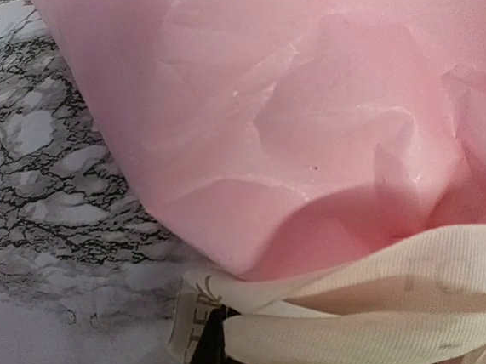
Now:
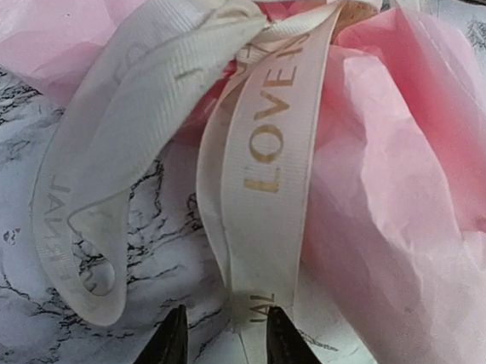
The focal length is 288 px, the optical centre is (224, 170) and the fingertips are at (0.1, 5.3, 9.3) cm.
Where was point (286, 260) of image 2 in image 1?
out of view
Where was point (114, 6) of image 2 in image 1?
[388, 176]
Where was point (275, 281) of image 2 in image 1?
out of view
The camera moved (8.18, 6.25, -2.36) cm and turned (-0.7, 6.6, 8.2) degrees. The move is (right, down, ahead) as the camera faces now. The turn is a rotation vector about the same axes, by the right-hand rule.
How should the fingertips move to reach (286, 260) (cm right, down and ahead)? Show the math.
Match in image 1: out of view, so can't triangulate
Depth by eye ≈ 7.7 cm
Right of the camera ≈ 1.8 cm
Down from the camera ≈ 2.5 cm
From the fingertips = (right, down, depth) − fingertips = (1.8, 2.5, 7.7) − (0.1, 5.3, 9.3) = (1.7, -2.8, -1.6) cm
Would closing now pinch that exact spot? no
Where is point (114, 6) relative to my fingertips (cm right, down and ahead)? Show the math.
Match in image 1: (388, 176)
Lens distortion: too large to triangulate
Depth by eye ≈ 9.9 cm
Right of the camera ≈ -4.5 cm
Down from the camera ≈ -6.8 cm
From the fingertips = (right, down, depth) − fingertips = (-4.5, -6.8, 9.9) − (0.1, 5.3, 9.3) = (-4.6, -12.1, 0.6) cm
Would closing now pinch that exact spot? no
